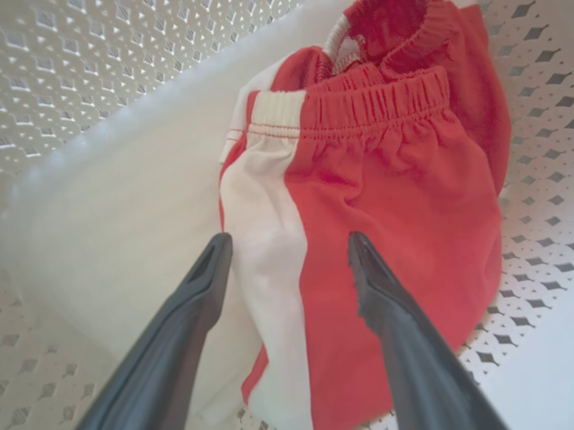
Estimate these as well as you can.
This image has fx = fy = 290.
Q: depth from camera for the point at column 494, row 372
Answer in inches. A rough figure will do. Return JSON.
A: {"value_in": 5}
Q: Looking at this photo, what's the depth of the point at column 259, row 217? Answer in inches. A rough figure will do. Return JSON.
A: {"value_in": 4}
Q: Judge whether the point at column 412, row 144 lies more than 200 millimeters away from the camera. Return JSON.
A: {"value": false}
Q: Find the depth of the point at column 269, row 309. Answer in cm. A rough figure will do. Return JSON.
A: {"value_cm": 11}
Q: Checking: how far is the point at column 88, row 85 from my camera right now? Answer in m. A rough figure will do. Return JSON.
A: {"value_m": 0.13}
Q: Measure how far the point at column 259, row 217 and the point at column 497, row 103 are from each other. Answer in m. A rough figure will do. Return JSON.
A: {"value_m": 0.14}
